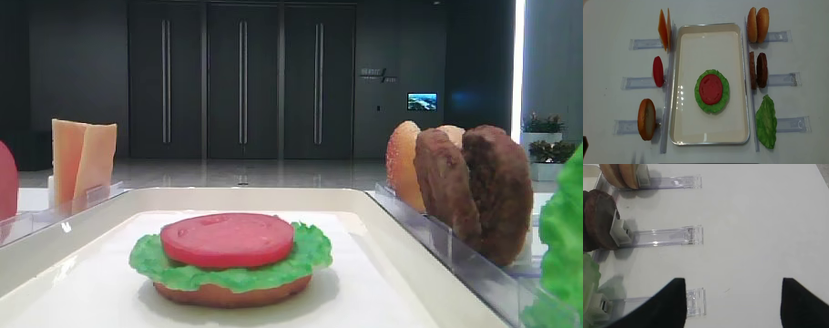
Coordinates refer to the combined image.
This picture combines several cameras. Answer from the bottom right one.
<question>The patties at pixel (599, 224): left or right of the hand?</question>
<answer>Left.</answer>
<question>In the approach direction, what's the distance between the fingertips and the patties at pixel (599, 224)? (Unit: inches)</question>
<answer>8.3 in.</answer>
